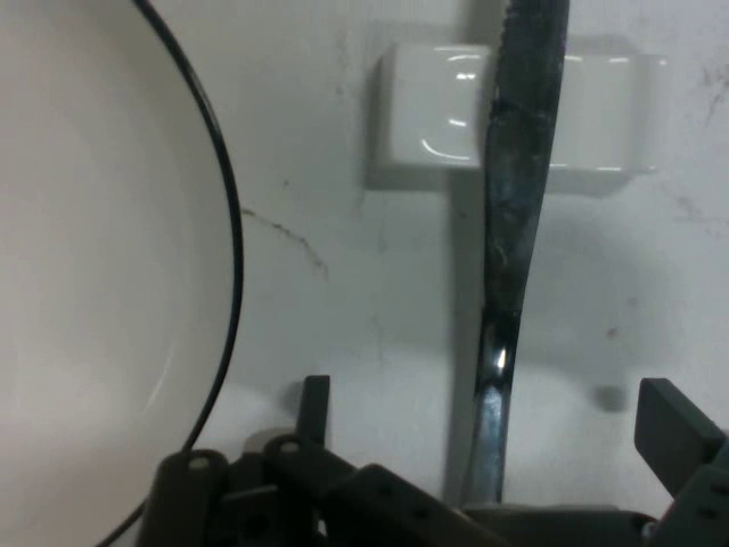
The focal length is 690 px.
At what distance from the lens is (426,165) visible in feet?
0.573

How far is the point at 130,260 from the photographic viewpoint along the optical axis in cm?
18.4

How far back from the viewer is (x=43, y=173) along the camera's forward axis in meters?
0.180

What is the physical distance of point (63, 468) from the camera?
7.40 inches

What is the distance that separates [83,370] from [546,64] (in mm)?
143

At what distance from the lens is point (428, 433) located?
198 mm

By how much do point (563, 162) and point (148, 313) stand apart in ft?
0.378

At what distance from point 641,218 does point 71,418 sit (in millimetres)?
166

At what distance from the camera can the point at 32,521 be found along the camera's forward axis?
18.7cm

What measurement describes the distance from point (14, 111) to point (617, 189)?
0.529 ft

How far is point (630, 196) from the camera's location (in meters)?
0.193

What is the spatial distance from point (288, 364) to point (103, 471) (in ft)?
0.186

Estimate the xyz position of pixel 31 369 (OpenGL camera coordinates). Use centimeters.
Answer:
(-8.9, -2.6, -18.6)

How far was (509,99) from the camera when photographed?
168 millimetres

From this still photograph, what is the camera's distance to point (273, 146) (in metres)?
0.185

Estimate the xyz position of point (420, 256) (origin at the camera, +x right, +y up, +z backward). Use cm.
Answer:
(1.6, 0.4, -19.1)

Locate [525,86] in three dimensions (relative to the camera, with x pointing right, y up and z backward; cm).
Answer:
(3.9, 4.5, -16.7)

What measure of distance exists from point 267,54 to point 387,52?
0.032 m
